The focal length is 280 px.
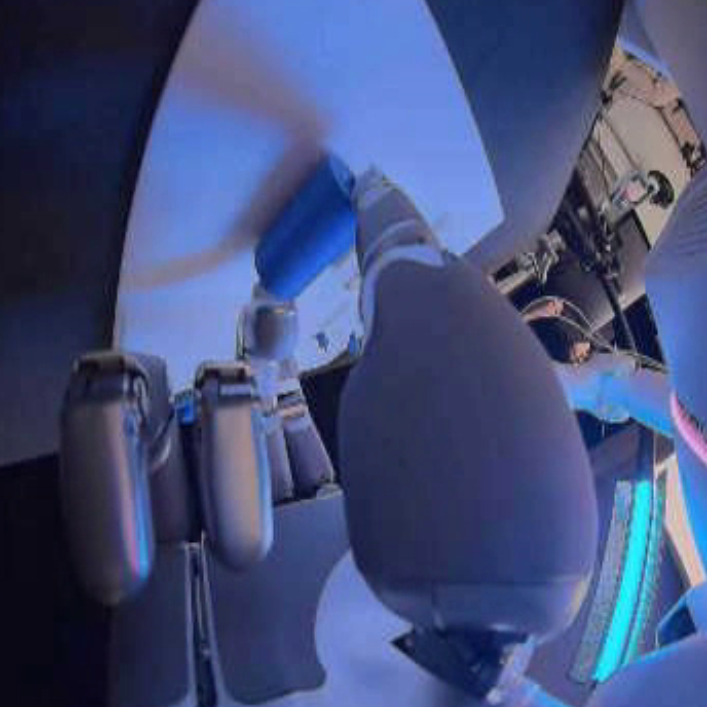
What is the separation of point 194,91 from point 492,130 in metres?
0.18

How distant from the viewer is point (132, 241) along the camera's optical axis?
9.3 centimetres

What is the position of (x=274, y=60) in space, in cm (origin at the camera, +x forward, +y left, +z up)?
(6.8, 2.5, 7.7)

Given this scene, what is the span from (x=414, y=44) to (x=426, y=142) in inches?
2.31

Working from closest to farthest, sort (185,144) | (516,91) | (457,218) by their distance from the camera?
(185,144) → (516,91) → (457,218)

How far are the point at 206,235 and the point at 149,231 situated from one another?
2.9 cm

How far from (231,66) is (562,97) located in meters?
0.25

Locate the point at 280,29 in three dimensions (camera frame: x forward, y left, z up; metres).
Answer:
(0.060, 0.022, 0.080)

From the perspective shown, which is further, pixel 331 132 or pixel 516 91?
pixel 516 91

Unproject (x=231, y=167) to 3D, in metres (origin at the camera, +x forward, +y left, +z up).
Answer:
(0.095, 0.049, 0.060)

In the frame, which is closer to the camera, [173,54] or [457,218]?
[173,54]

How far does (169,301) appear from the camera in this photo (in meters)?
0.14

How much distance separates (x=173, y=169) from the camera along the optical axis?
81mm

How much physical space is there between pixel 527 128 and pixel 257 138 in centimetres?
21.2

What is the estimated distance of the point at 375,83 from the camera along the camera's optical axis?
93mm

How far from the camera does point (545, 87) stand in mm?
136

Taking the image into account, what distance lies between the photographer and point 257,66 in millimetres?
67

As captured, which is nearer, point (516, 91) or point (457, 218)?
point (516, 91)

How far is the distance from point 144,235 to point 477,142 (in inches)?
8.04

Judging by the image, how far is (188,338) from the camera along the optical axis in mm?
185

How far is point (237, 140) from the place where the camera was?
87 millimetres

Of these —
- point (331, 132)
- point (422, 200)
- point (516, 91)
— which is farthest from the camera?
point (422, 200)

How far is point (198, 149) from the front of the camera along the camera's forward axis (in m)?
0.08
